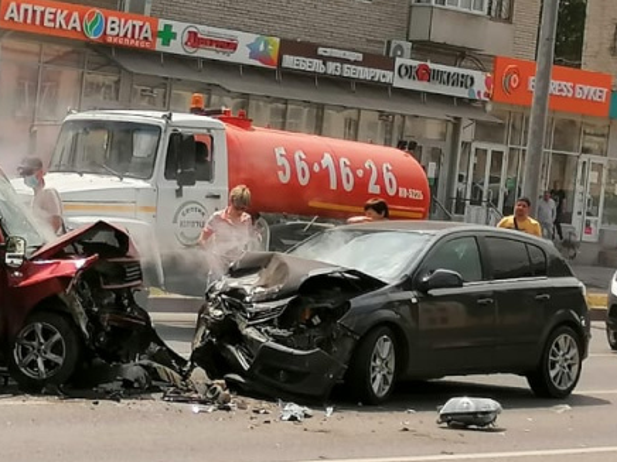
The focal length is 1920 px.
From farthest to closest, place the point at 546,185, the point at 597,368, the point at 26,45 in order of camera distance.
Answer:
the point at 546,185 > the point at 26,45 > the point at 597,368

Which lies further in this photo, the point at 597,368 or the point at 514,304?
the point at 597,368

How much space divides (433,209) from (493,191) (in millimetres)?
4540

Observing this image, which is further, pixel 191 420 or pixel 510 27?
pixel 510 27

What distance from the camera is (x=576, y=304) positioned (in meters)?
17.3

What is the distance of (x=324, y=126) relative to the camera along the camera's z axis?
47.2m

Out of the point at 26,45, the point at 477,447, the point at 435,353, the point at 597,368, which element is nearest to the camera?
the point at 477,447

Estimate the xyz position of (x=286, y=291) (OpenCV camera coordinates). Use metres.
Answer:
(-0.17, 0.47, 14.71)

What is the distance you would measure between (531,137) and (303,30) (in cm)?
1897

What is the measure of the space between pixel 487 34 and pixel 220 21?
1027 cm

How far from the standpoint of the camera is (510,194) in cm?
5206

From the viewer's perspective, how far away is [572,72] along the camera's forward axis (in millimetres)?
51503

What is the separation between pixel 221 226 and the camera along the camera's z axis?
2089cm

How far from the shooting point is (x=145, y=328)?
48.5 ft

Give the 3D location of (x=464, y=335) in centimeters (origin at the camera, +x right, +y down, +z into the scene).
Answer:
(127, 86, 1584)

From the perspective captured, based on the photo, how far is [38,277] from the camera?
14166 millimetres

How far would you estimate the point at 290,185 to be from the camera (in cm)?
2579

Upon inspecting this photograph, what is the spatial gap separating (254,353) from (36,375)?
1.68 m

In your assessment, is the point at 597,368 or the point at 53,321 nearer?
the point at 53,321

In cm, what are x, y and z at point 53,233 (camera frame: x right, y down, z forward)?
(-202, 2, 1512)

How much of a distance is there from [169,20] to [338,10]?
888 centimetres

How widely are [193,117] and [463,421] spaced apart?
10.8 meters

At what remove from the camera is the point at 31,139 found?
128 feet
